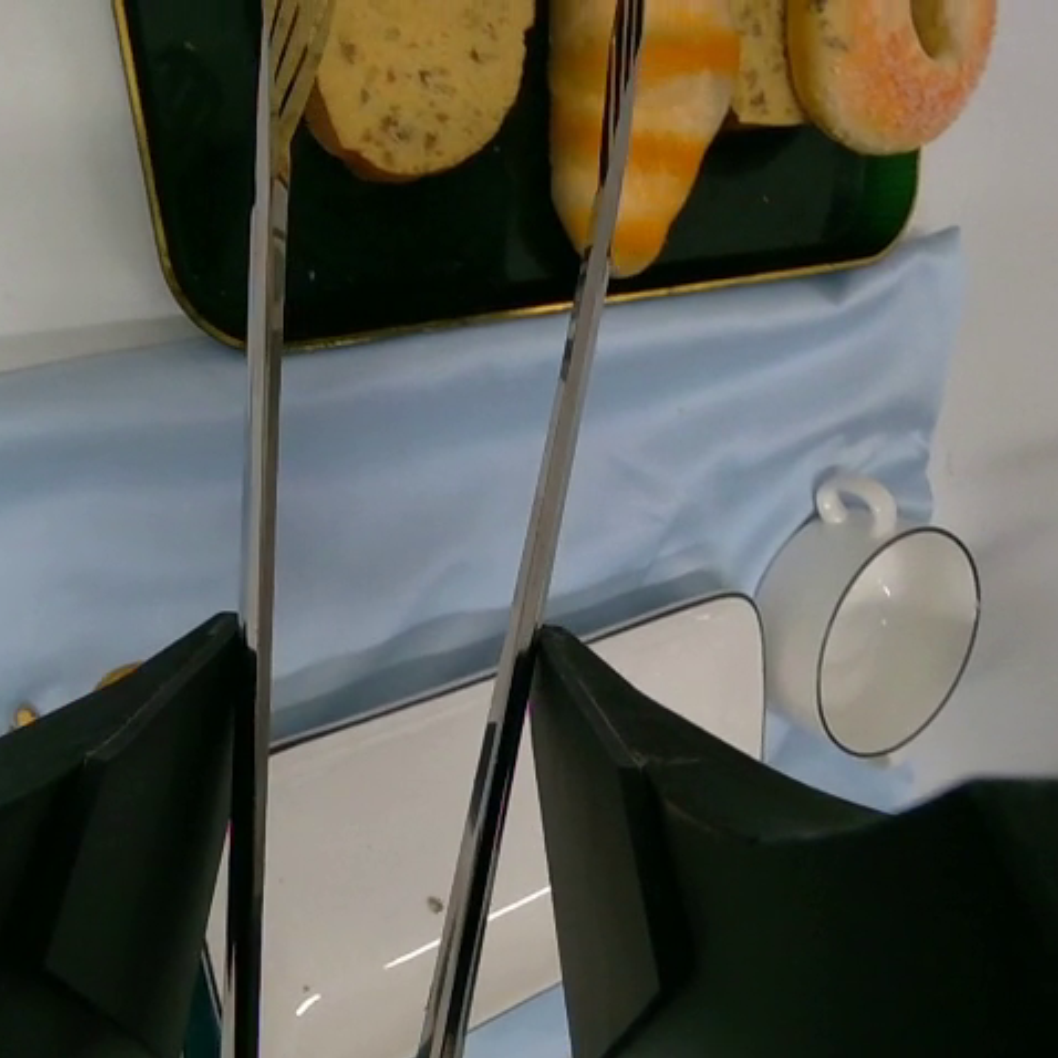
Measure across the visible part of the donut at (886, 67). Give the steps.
Actual size ≈ 6.6 cm
Edges: (793, 77), (979, 77)
Apparent size = 979 - 793 = 186 px
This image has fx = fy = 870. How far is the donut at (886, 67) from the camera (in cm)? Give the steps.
Depth = focal length × actual size / apparent size = 870 × 6.6 / 186 = 30.9 cm
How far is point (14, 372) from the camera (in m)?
0.238
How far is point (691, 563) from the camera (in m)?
0.375
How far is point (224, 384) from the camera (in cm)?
25.6
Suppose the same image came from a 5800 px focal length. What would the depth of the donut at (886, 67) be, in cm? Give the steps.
Depth = focal length × actual size / apparent size = 5800 × 6.6 / 186 = 205.8 cm
